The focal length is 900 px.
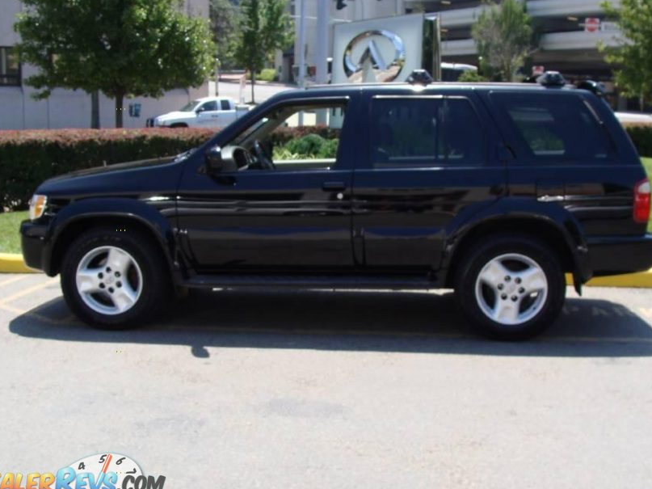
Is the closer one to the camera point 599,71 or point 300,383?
point 300,383

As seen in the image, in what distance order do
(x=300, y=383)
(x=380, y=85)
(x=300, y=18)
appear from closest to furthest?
(x=300, y=383) → (x=380, y=85) → (x=300, y=18)

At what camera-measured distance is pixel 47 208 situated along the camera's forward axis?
679 centimetres

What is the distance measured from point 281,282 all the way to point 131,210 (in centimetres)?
122

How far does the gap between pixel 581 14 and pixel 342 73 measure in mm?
49196

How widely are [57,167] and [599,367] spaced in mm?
8740

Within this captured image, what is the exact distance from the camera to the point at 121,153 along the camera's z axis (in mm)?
13251

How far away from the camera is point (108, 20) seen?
61.0ft

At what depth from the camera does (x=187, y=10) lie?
3222 centimetres

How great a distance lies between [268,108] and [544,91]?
2.06 m

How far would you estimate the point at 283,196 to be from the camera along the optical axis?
6.54 meters

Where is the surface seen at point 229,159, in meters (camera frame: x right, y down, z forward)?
(-0.70, -0.61, 6.51)

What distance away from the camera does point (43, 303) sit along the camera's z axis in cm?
776

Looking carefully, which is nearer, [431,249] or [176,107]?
[431,249]

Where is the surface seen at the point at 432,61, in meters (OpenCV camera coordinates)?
(2.17, -3.73, 18.17)

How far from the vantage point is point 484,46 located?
57258mm

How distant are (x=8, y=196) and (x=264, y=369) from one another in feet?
24.4

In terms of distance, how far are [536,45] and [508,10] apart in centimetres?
746

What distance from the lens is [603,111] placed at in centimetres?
655

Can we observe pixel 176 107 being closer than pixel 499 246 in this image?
No

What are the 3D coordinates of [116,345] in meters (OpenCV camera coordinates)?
(-1.51, 0.73, 6.51)

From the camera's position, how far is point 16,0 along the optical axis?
93.2ft

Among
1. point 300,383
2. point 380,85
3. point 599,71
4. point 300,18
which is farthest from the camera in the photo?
point 599,71
